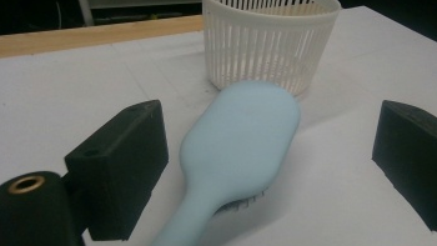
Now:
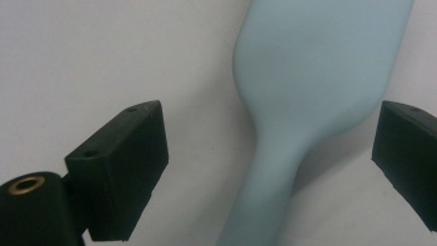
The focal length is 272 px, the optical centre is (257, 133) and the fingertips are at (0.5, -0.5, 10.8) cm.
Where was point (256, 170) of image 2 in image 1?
[179, 212]
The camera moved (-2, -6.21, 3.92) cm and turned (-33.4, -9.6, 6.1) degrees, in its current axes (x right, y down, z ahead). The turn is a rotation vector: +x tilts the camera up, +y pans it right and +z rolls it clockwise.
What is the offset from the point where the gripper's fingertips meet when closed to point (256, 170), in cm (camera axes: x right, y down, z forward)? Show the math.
Match in image 1: (179, 212)
Lens distortion: small
With the camera's turn undone = (179, 212) rotated by (33.4, 9.6, -6.1) degrees = (228, 54)
Disparity in y = 54 - 170 = -116 px
Pixels from centre = 54 - 133 = -79 px
Depth = (focal length * move down - pixels from centre * move ahead) / disparity = (272 * (-6.21) - (-79) * 3.92) / (-116) = (-1689.12 - (-309.68)) / (-116) = -1379.44 / (-116) = 11.9 cm
Right of the camera = (x - centre x) * depth / focal length = (256 - 257) * 11.9 / 272 = 0.0 cm
Down from the camera = (y - centre y) * depth / focal length = (170 - 133) * 11.9 / 272 = 1.6 cm
Offset = (right, down, depth) - fingertips = (0.0, 1.6, 11.9) - (0.5, -0.5, 10.8) = (-0.5, 2.1, 1.1) cm
Would the fingertips close on that exact spot? no
